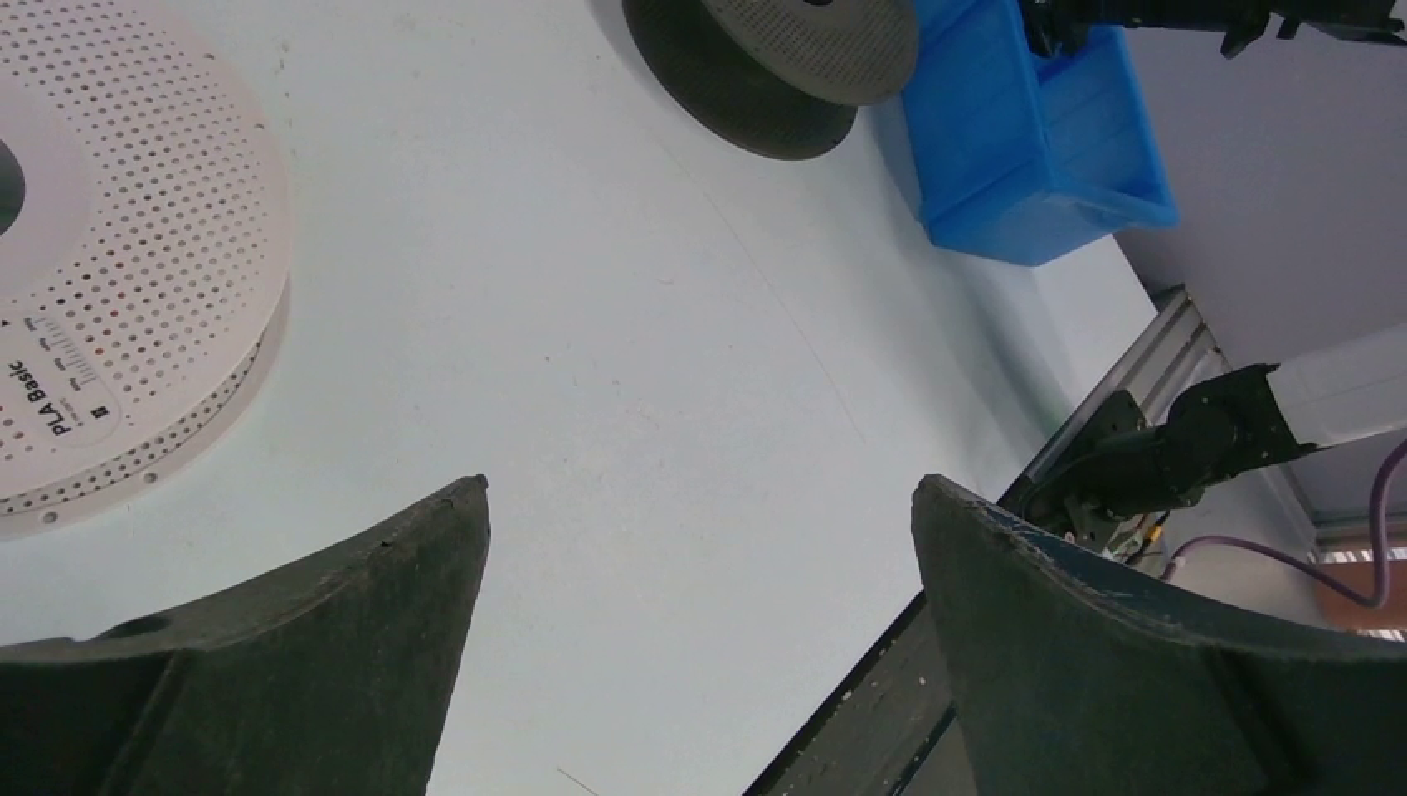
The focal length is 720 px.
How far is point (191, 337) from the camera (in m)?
0.231
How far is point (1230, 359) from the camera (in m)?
0.747
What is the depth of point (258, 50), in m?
0.333
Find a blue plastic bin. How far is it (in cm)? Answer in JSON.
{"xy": [1037, 161], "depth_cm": 47.2}
